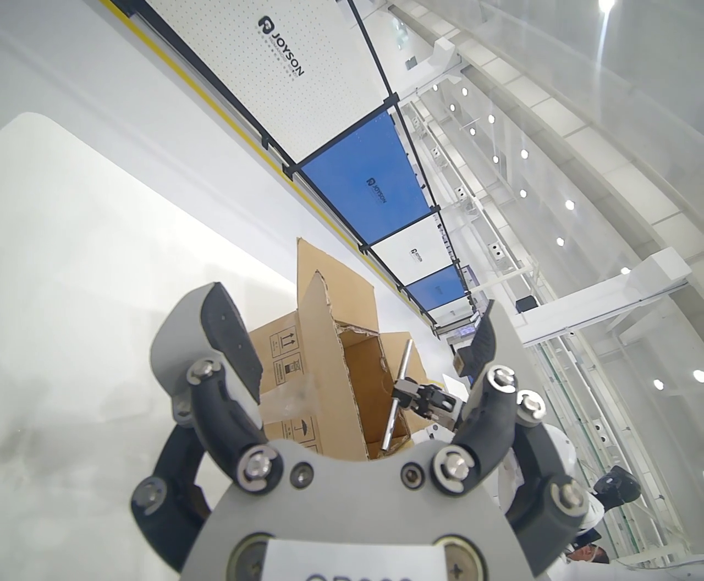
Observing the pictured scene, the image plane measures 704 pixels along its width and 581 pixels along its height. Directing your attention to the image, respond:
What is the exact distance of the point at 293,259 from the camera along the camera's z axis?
79.49 inches

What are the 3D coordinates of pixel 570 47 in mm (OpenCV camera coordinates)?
(3369, -3888, 3725)

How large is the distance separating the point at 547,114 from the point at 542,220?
2.223 m

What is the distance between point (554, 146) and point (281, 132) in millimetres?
5596

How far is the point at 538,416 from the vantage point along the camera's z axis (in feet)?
0.250

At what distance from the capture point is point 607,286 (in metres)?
4.934

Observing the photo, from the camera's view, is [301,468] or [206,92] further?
[206,92]

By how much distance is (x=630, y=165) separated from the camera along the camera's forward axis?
413.5 centimetres

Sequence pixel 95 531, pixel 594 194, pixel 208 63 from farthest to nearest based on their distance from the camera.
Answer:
pixel 594 194 > pixel 208 63 > pixel 95 531

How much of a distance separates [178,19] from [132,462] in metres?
2.409

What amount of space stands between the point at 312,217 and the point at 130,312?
240.4 centimetres

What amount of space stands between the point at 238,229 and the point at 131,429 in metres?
1.477

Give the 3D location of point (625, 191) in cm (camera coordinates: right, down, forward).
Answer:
(452.4, -169.0, 411.8)

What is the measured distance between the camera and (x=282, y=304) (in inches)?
24.25

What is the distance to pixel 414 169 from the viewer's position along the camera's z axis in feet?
8.947

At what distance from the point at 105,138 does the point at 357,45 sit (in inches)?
66.49

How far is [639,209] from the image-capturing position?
399.3 centimetres

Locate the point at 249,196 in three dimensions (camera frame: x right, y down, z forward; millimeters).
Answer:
(-762, -658, 1812)

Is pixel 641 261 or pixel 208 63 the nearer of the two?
pixel 208 63

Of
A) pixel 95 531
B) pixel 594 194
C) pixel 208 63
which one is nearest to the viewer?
pixel 95 531

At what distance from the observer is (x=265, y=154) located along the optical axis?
2244 mm

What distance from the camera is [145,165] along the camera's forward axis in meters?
1.157

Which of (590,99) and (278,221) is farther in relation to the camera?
(590,99)
